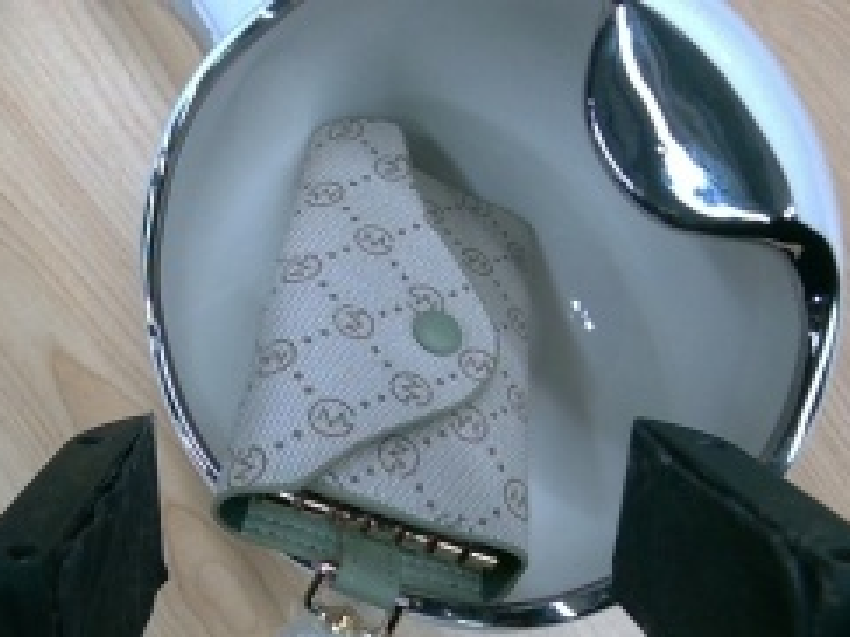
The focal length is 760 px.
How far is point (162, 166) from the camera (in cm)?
14.4
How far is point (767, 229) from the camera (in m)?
0.12
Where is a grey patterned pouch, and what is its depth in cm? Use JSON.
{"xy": [372, 474], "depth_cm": 14.3}
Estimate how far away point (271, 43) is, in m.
0.15
